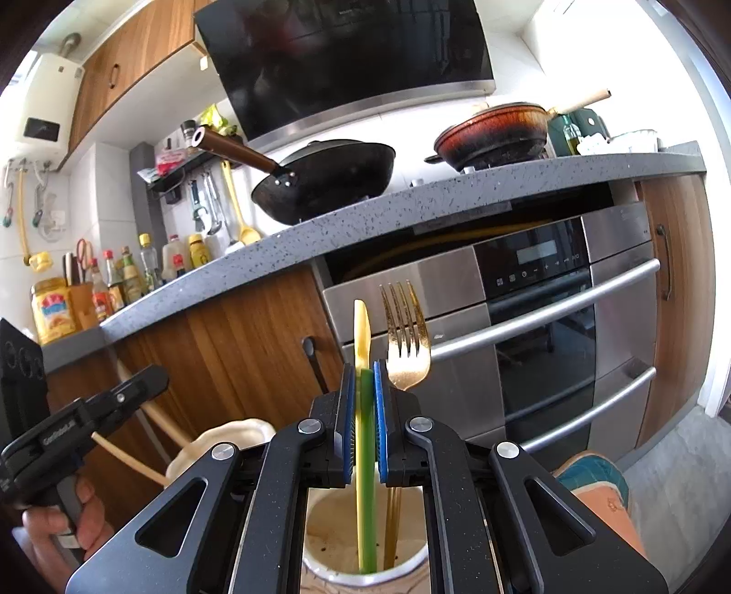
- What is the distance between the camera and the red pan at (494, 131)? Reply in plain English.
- Looks like 46.8 cm.
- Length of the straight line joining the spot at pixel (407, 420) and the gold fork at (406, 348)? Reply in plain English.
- They're about 7.6 cm apart.
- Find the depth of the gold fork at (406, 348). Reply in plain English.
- Roughly 15.6 cm.
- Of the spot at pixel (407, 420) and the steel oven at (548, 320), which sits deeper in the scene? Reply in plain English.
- It's the steel oven at (548, 320).
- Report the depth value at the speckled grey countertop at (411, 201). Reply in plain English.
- That's 29.7 cm.
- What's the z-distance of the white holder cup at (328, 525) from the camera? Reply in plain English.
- Estimated at 11.8 cm.
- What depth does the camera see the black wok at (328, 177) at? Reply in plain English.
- 50.7 cm from the camera.
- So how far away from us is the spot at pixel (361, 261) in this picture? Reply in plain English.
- Its depth is about 38.4 cm.
